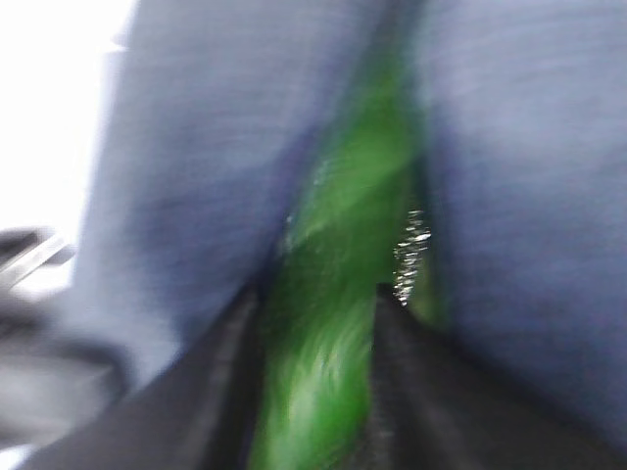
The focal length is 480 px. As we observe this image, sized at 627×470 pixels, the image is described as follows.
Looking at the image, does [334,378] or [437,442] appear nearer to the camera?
[437,442]

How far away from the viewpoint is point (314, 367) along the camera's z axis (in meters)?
0.10

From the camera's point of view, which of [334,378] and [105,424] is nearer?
[105,424]

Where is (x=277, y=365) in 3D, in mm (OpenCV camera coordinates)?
(-8, 32, 105)

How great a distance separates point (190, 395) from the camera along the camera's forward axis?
7.3cm

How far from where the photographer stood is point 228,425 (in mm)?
73

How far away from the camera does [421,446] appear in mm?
65

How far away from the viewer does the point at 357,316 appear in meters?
0.10

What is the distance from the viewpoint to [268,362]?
106mm

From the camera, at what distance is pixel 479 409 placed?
69 millimetres

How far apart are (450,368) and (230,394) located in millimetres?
36

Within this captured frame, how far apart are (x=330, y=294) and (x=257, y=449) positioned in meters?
0.04

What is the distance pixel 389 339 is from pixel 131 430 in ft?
0.15

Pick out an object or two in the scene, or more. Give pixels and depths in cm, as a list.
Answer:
- cucumber (337, 323): 10.4 cm

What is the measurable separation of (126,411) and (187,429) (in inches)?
0.44

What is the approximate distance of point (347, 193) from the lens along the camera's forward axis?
11.2 cm

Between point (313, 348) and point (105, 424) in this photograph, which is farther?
point (313, 348)

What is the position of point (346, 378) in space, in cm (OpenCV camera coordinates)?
(0.6, 3.4, 10.1)
